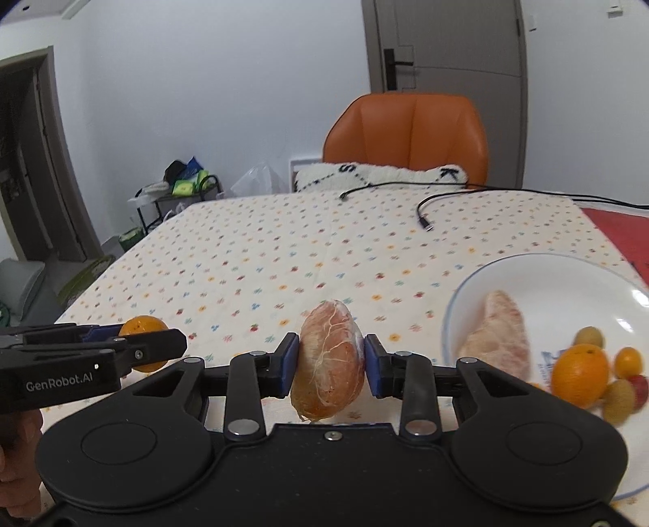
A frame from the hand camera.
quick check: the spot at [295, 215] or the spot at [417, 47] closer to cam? the spot at [295, 215]
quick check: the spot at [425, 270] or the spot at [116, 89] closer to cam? the spot at [425, 270]
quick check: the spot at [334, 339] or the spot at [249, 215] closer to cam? the spot at [334, 339]
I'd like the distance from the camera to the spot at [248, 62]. approximately 1377 millimetres
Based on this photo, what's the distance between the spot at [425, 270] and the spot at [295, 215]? approximately 219 millimetres
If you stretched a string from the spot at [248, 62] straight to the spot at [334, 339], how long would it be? approximately 1794 millimetres
